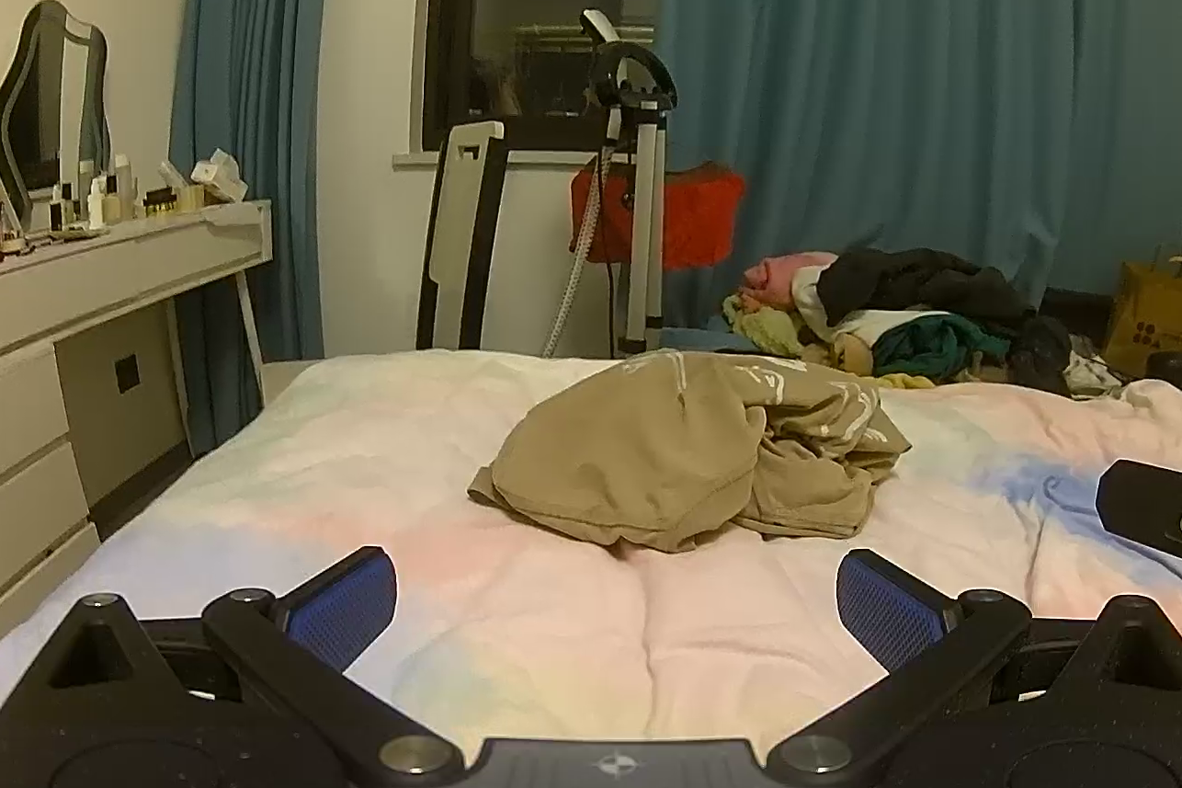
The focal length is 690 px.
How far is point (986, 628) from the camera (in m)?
0.080
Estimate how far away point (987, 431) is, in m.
0.640
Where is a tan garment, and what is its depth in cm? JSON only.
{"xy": [665, 448], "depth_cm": 47.7}
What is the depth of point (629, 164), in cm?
117.5
